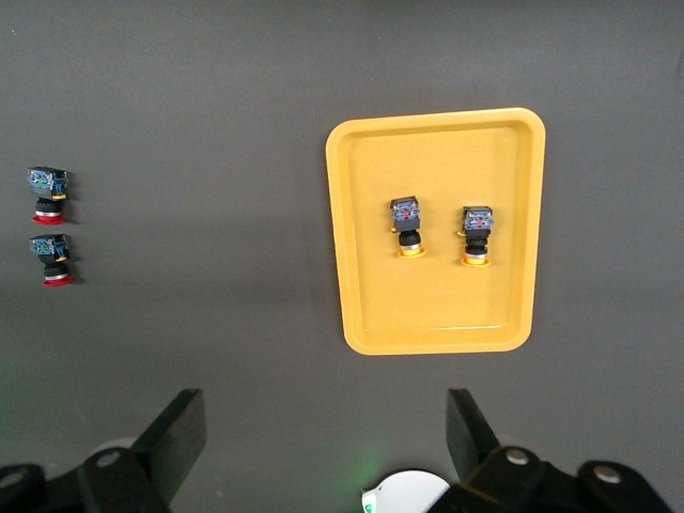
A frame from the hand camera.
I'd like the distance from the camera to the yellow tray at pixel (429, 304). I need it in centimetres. Estimated at 61.0 cm.
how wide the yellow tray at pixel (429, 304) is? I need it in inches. Somewhere near 10.4 in.
